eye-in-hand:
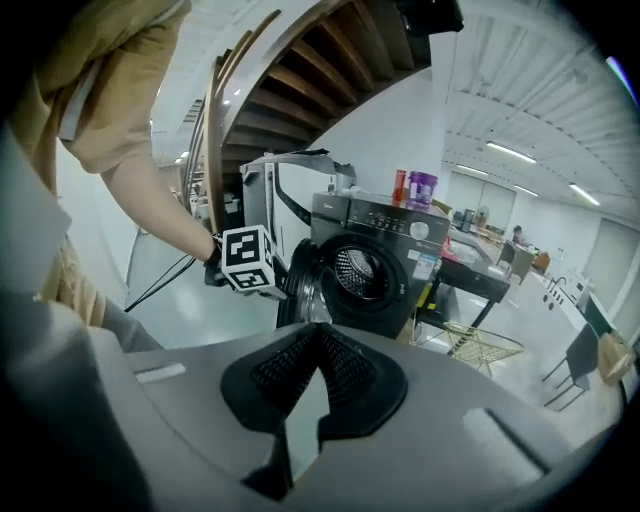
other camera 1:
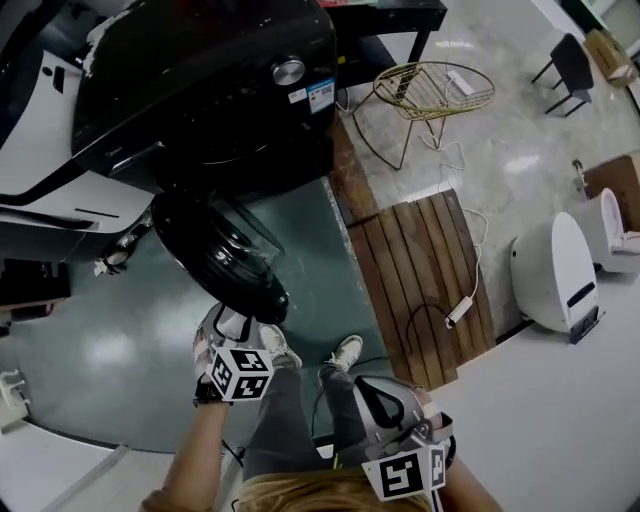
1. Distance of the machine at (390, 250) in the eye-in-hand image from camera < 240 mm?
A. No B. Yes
A
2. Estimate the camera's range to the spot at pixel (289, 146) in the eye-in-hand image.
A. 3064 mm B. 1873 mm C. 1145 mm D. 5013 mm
B
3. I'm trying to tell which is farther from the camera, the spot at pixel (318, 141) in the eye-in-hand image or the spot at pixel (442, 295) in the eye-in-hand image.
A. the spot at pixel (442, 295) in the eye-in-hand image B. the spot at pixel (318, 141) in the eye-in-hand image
B
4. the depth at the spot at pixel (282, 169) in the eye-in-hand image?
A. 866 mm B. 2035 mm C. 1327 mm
A
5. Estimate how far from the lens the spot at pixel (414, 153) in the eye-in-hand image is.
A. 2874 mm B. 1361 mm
B
